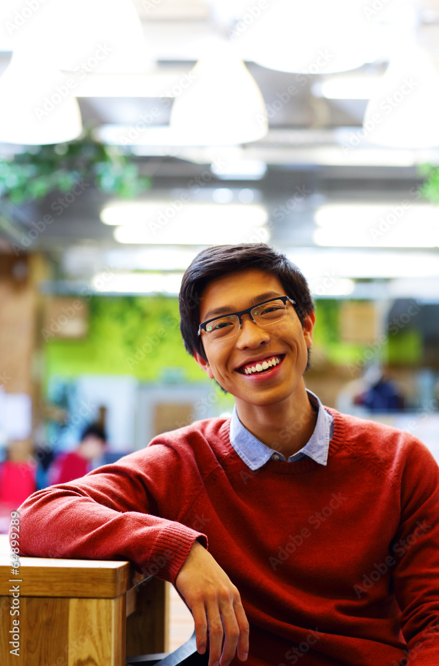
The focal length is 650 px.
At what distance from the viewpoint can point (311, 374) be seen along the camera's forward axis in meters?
7.79

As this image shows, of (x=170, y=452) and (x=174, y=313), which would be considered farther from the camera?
(x=174, y=313)

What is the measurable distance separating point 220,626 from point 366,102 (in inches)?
117

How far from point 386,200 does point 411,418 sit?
1.63 m

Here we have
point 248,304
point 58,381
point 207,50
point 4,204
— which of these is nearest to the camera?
point 248,304

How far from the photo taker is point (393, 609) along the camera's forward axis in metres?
1.38

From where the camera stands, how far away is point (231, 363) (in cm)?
139

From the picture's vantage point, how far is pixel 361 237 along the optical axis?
16.4ft

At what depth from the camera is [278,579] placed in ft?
4.23

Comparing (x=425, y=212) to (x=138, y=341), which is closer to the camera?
(x=425, y=212)

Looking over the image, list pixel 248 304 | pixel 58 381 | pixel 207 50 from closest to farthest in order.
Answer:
pixel 248 304
pixel 207 50
pixel 58 381

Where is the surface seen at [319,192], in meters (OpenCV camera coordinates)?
(0.69, -0.97, 4.49)

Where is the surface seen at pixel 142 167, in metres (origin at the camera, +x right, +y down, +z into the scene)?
(-0.51, -1.11, 4.34)

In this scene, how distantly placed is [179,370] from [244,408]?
6807 millimetres

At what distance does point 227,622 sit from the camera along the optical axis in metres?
1.03

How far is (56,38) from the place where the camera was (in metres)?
1.90

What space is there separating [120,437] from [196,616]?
623 centimetres

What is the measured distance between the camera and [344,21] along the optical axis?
192cm

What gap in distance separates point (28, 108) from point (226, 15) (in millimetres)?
985

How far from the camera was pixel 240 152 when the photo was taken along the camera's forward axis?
4020mm

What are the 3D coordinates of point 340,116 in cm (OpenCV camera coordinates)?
(63, -114, 342)

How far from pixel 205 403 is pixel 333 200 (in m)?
3.12

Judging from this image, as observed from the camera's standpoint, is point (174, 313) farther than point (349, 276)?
Yes
